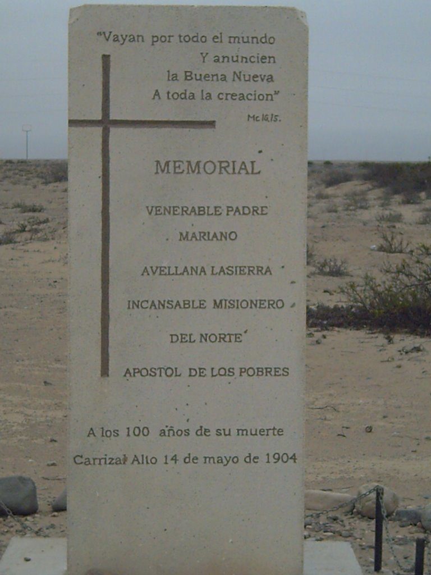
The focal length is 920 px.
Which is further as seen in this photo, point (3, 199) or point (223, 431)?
point (3, 199)

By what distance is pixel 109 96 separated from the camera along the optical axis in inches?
147

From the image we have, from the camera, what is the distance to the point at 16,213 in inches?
1025

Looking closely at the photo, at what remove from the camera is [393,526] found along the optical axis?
482 centimetres

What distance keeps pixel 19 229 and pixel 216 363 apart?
16.6 metres

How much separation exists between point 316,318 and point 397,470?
15.0 feet

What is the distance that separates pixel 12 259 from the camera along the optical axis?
15320 millimetres

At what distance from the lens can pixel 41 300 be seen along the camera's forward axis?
11609 millimetres

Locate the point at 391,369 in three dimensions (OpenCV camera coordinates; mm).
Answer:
(1585, 738, 8297)

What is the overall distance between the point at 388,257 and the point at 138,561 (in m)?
11.8

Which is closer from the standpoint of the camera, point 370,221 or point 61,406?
point 61,406

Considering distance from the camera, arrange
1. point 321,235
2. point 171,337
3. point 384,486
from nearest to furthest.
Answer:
1. point 171,337
2. point 384,486
3. point 321,235

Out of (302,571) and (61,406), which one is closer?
(302,571)

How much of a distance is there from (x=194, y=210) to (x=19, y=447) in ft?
10.0

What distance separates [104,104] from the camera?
374 centimetres

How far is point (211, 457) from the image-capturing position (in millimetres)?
3879

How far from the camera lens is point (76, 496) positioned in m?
3.87

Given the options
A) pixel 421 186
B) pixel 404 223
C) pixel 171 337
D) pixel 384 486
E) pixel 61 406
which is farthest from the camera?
pixel 421 186

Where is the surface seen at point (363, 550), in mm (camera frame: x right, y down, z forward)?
(730, 1290, 4543)

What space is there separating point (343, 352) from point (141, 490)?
5.34 meters

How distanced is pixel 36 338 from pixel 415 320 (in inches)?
154

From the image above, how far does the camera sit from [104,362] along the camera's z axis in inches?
150

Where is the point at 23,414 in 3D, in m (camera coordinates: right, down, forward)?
(-1.45, 0.95, 6.97)
